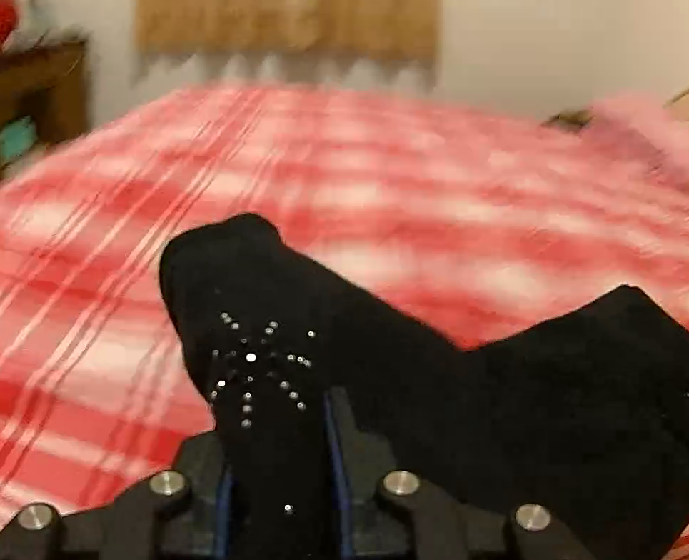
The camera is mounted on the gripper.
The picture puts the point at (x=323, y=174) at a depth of 62.6cm.
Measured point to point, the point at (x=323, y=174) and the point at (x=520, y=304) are 34.8cm apart.
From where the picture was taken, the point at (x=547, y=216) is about 61.3cm away.
